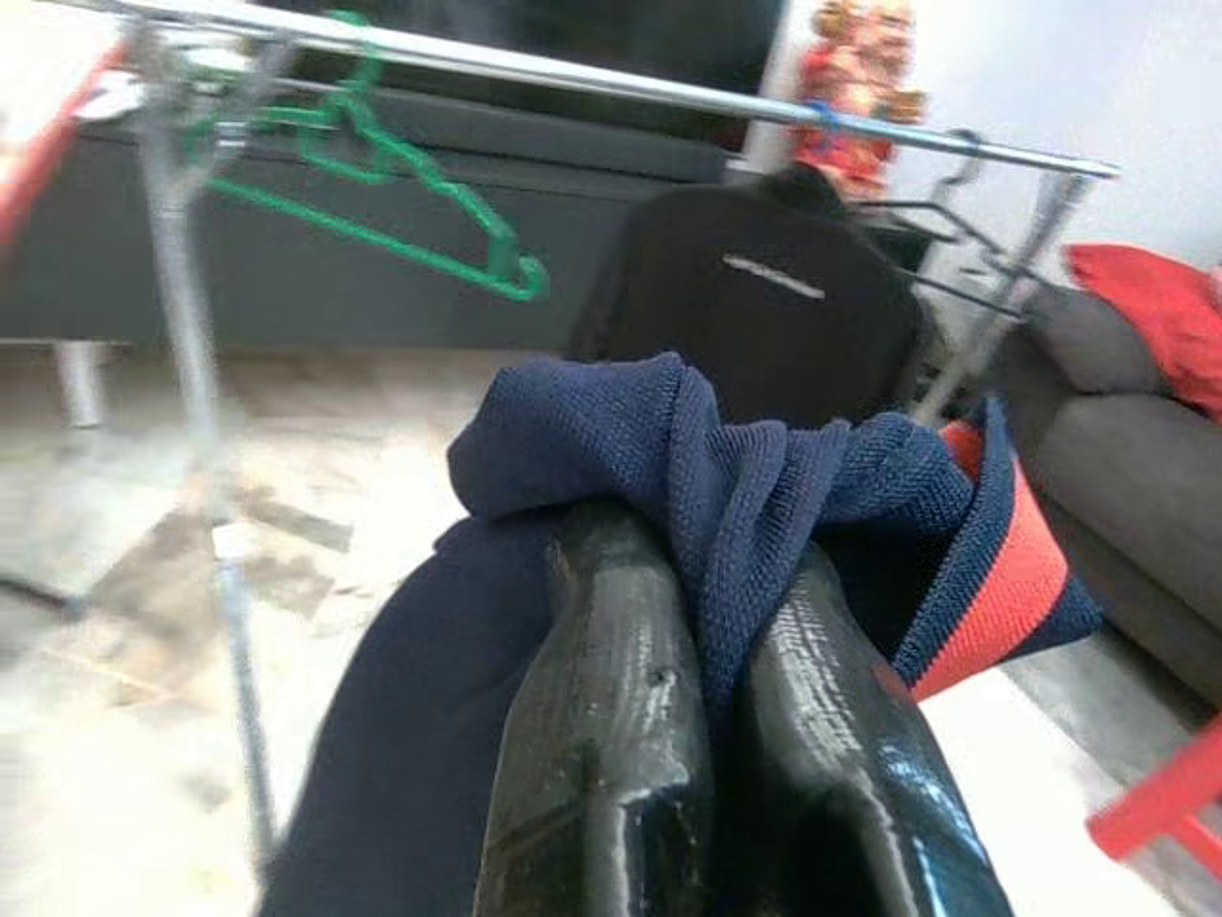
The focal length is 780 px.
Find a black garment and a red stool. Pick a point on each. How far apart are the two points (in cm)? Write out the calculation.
Black garment: pixel (757, 277), depth ≈ 87.9 cm
Red stool: pixel (1165, 803), depth ≈ 98.0 cm
Difference in the image plane ≈ 83.7 cm
Depth difference = 98.0 − 87.9 = 10.1 cm
Total distance = √(difference in the image plane² + depth difference²) = √(83.7² + 10.1²) = 84.3 cm
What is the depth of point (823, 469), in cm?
8.0
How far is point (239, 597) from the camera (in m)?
0.812
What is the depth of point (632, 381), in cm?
9.3
